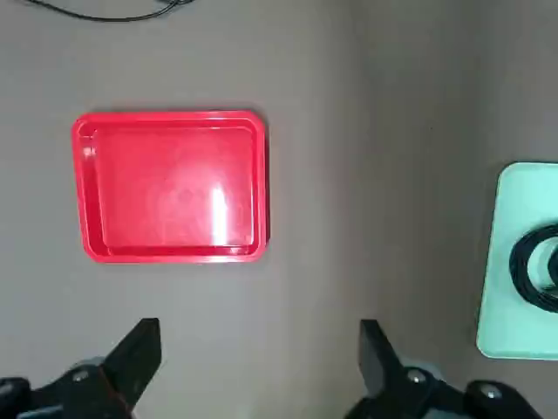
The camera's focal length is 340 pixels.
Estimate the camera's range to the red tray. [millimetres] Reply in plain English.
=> Approximately 619 mm.
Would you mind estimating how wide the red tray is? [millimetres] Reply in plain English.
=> Looks like 343 mm.
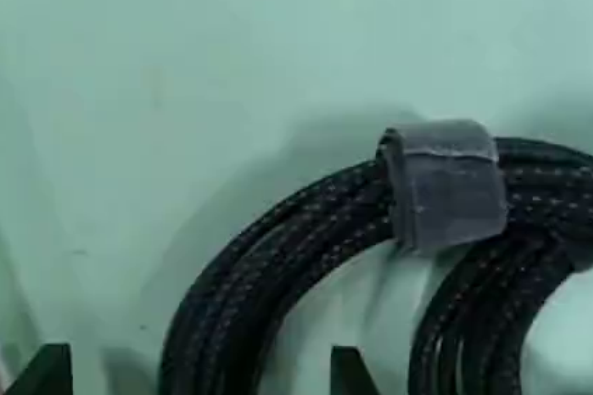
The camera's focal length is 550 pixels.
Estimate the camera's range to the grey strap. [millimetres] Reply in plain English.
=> Approximately 122 mm.
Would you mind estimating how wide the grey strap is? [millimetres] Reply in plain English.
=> Looks like 24 mm.
